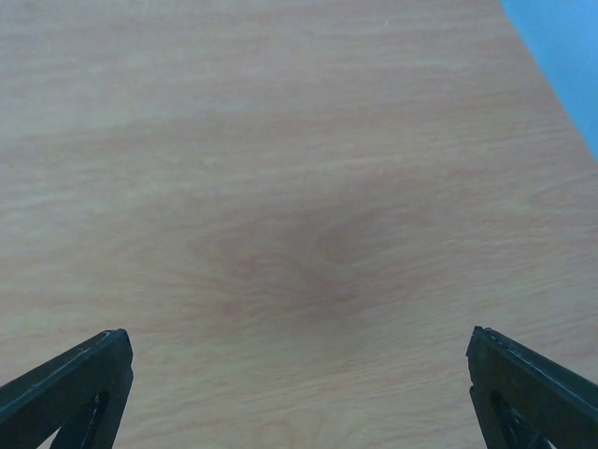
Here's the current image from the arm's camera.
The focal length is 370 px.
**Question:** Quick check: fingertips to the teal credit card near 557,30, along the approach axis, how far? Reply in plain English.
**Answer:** In the gripper's forward direction, the gap from the tips to the teal credit card near 557,30 measures 28.9 centimeters.

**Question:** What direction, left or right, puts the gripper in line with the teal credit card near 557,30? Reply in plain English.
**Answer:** Compared with the jaws, the teal credit card near 557,30 is off to the right.

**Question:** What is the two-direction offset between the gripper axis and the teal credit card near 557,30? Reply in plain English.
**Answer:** To line the gripper up with the teal credit card near 557,30 in its own frame, it should move 22.4 centimeters right and 8.4 centimeters up.

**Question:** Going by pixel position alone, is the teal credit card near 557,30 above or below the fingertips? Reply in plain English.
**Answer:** In the image, the teal credit card near 557,30 is above the fingertips.

